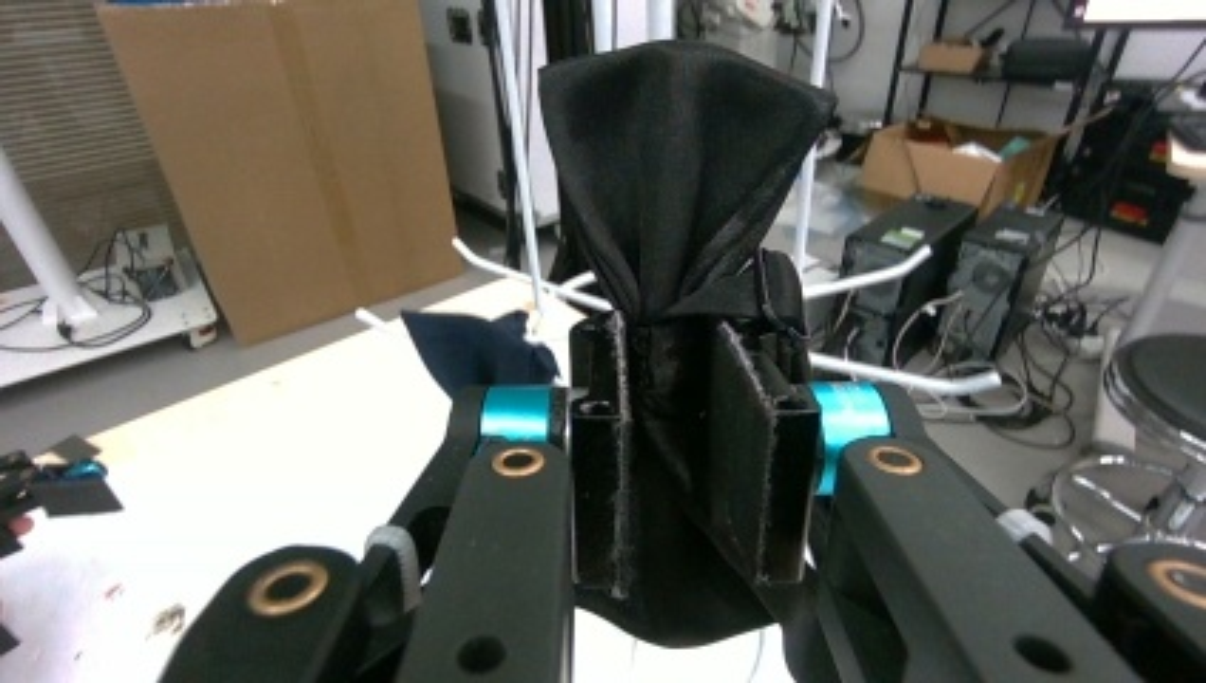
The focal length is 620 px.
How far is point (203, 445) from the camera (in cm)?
48.9
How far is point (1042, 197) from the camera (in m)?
2.350
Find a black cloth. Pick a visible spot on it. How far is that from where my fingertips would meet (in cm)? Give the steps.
Where the fingertips would meet: pixel (652, 376), depth ≈ 11.2 cm
Black cloth: pixel (684, 129), depth ≈ 9.4 cm
Forward = object depth - fingertip depth = 9.4 - 11.2 = -1.8 cm
Right of the fingertips ≈ 0.4 cm
Down from the fingertips ≈ -3.9 cm
Distance = √(forward² + right² + down²) = √((-1.8)² + 0.4² + (-3.9)²) = 4.3 cm
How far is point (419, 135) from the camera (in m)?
1.909
